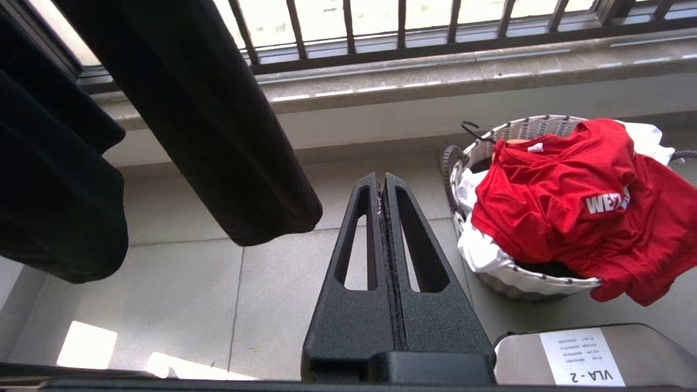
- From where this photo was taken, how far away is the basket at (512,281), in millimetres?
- ~622 mm
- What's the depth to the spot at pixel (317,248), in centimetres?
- ~96.4 cm
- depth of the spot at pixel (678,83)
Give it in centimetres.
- ~89.9 cm
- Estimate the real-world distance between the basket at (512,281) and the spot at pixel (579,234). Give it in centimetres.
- ~13.6 cm
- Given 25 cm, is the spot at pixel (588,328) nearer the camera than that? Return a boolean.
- false
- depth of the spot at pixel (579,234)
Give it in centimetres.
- ~54.6 cm
